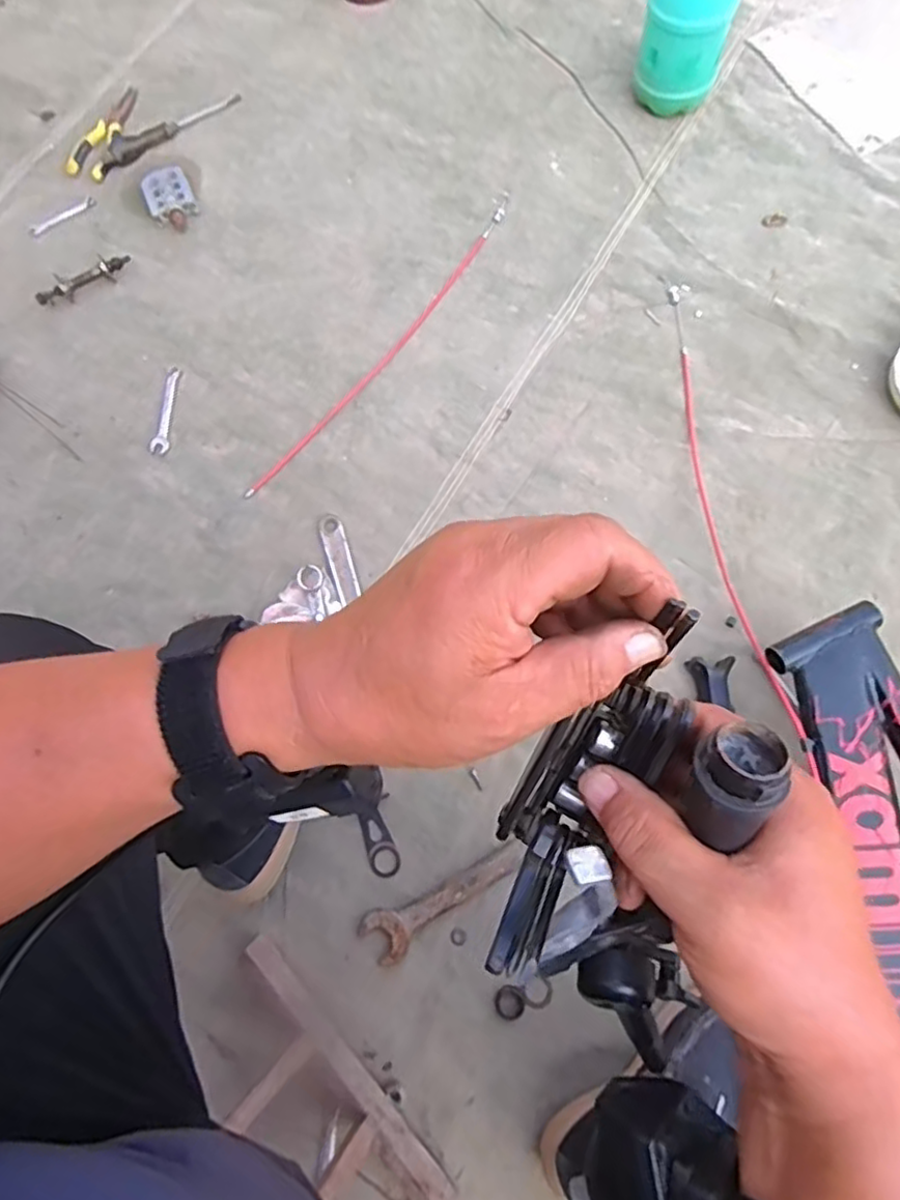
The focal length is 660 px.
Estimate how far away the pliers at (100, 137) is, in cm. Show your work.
Opposite edges: (137, 94), (65, 173)
True size parallel to the image plane: about 16.7 cm
Size in pixels = sqrt((137 - 65)^2 + (173 - 94)^2) = 107 px
Depth = focal length * true size / size in pixels = 660 * 16.7 / 107 = 103.0 cm
